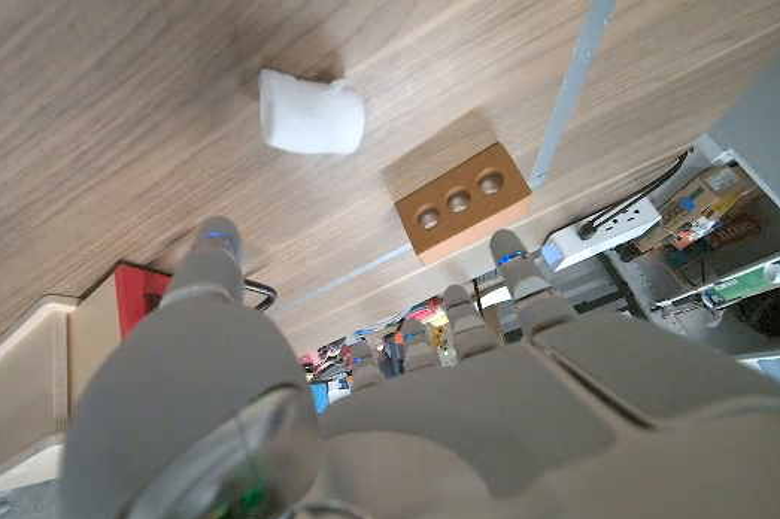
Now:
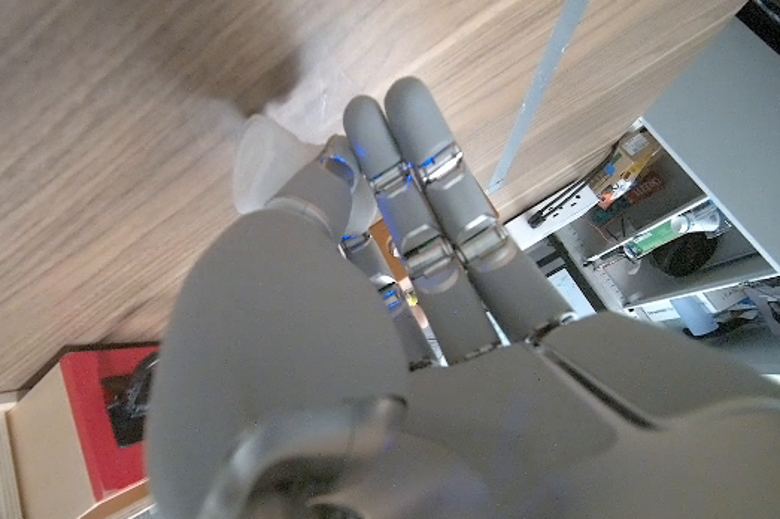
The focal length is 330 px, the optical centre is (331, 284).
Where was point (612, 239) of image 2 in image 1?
[688, 284]
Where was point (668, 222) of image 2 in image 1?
[760, 270]
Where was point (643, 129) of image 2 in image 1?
[733, 162]
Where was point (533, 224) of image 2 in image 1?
[583, 235]
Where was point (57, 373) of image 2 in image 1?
[111, 283]
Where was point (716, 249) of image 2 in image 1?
out of view
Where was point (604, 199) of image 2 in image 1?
[680, 237]
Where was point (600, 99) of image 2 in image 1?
[658, 91]
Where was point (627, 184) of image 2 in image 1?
[709, 223]
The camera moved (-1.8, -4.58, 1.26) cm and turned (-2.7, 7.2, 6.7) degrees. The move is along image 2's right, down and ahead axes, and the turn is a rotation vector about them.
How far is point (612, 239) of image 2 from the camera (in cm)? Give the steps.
Match in image 1: (688, 284)
Lens distortion: small
With the camera's turn undone = (688, 284) rotated by (2.7, -7.2, -6.7) degrees = (607, 234)
Shift in x = 607 - 612 = -5 px, too small to triangulate
Depth by eye ≈ 186.0 cm
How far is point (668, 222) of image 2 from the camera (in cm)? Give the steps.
Match in image 1: (760, 270)
Lens distortion: small
With the camera's turn undone = (760, 270) rotated by (2.7, -7.2, -6.7) degrees = (661, 216)
Shift in x = 661 - 668 = -7 px, too small to triangulate
Depth by eye ≈ 136.8 cm
